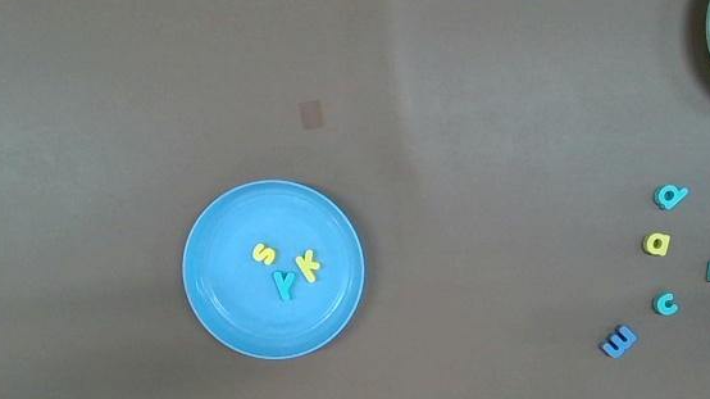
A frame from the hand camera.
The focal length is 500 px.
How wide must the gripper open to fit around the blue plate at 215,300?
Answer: 19.8 centimetres
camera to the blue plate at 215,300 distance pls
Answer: 55.7 centimetres
